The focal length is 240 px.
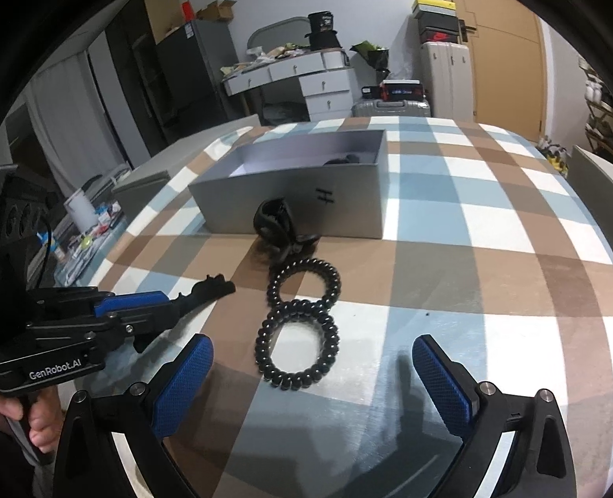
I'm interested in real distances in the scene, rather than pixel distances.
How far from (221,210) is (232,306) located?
0.102m

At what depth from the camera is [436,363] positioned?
0.256 ft

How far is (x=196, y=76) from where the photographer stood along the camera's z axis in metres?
1.483

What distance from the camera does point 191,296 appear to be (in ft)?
0.533

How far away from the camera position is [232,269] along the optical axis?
205 millimetres

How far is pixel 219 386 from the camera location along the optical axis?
0.125m

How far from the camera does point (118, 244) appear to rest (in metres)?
0.319

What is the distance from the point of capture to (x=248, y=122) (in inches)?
24.10

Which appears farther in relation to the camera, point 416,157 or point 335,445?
point 416,157

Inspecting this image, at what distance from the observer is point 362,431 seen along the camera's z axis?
91 millimetres

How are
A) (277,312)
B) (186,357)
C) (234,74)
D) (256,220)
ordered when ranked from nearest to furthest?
(186,357)
(277,312)
(256,220)
(234,74)

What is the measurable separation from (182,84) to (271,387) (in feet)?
7.759

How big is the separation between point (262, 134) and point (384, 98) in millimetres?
1016

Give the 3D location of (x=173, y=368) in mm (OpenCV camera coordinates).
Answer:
(-52, 45, 75)

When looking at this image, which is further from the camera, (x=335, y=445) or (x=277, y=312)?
(x=277, y=312)

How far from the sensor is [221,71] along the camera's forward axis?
1.542 meters

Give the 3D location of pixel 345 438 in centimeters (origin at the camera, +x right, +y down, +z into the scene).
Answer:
(1.9, 9.2, 9.0)

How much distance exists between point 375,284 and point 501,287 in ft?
0.306

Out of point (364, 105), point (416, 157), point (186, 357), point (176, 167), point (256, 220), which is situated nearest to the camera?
point (186, 357)

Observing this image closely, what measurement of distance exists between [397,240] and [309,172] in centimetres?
8.6

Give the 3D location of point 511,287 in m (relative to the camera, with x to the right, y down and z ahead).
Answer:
(0.143, 0.024, 0.123)

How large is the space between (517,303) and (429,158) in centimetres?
23.5
